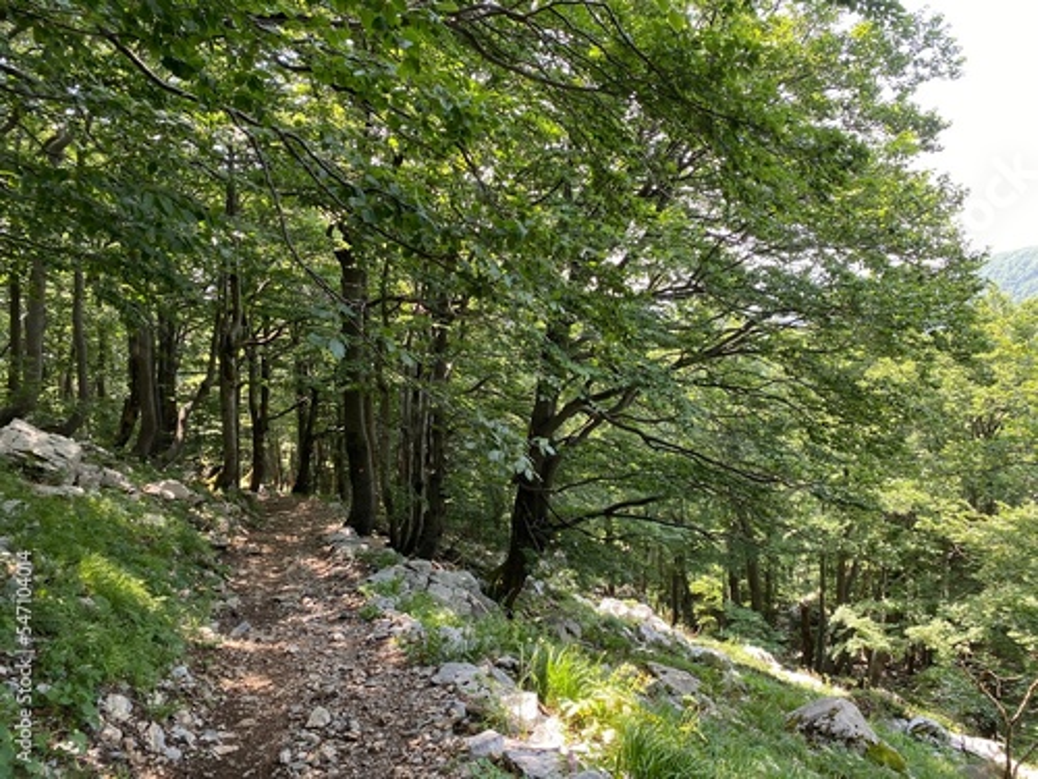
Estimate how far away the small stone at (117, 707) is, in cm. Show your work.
Endpoints: (101, 707), (133, 707)
Actual span ≈ 18.6 cm
Apparent span = 133 − 101 = 32 px
Focal length ≈ 640 px
Depth = focal length × actual span / apparent span = 640 × 18.6 / 32 = 372.0 cm
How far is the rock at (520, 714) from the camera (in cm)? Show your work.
Endpoints: (499, 707), (539, 707)
Actual span ≈ 25.6 cm
Apparent span = 539 − 499 = 40 px
Depth = focal length × actual span / apparent span = 640 × 25.6 / 40 = 409.6 cm
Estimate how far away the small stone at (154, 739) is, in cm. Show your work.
Endpoints: (155, 722), (155, 753)
Actual span ≈ 18.3 cm
Apparent span = 753 − 722 = 31 px
Depth = focal length × actual span / apparent span = 640 × 18.3 / 31 = 377.8 cm
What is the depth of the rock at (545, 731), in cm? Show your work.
Endpoints: (528, 737), (565, 737)
Actual span ≈ 22.7 cm
Apparent span = 565 − 528 = 37 px
Depth = focal length × actual span / apparent span = 640 × 22.7 / 37 = 392.6 cm
